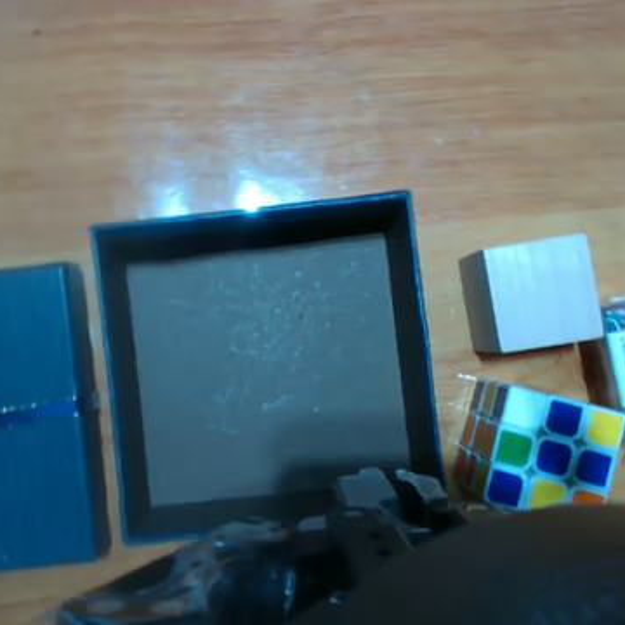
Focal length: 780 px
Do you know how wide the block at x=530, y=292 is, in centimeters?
roughly 6.4 centimeters
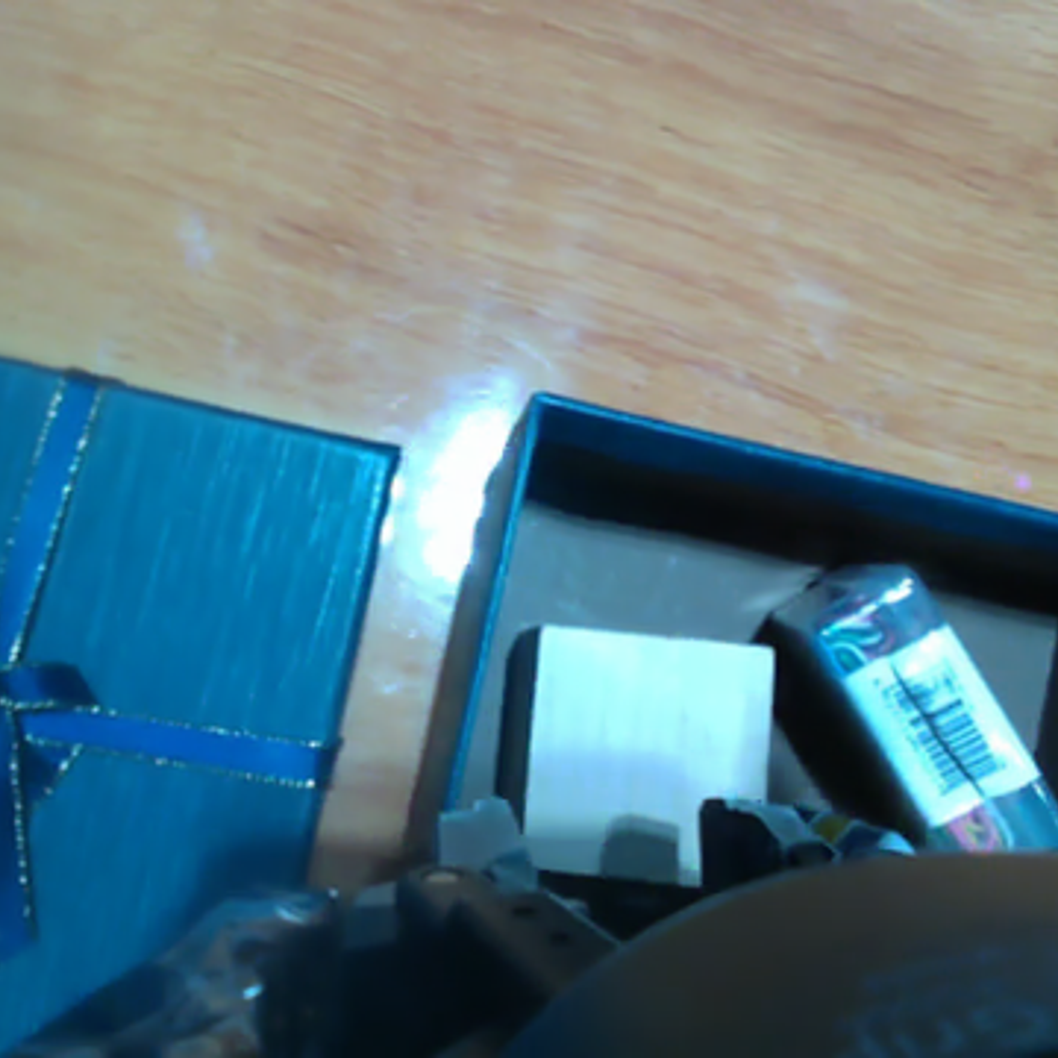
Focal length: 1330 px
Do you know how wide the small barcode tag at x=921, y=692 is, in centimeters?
roughly 2.4 centimeters
